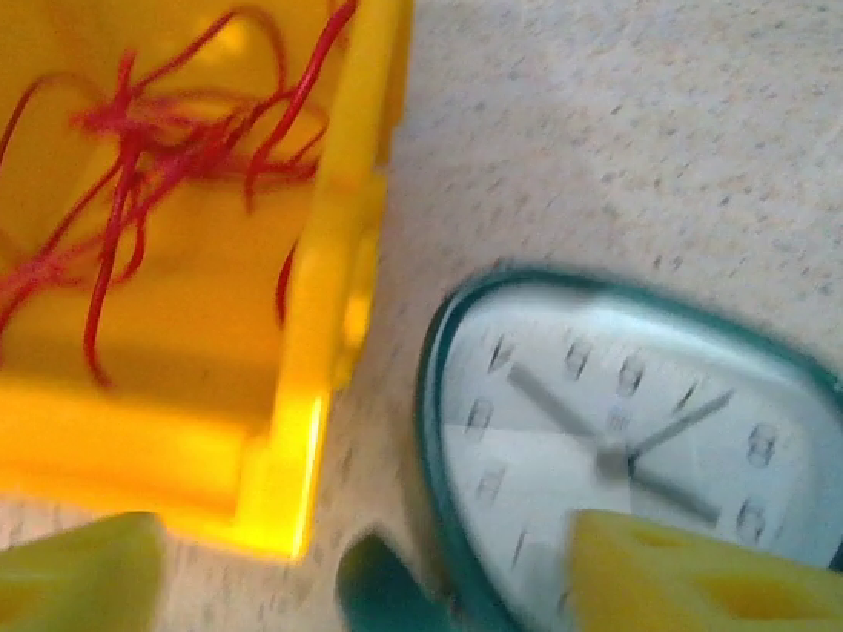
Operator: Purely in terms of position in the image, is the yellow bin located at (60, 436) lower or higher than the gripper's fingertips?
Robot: higher
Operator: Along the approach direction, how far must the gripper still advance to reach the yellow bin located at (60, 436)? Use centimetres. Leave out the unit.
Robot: 3.2
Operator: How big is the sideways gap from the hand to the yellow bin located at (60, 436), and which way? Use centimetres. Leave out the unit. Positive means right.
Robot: -6.3
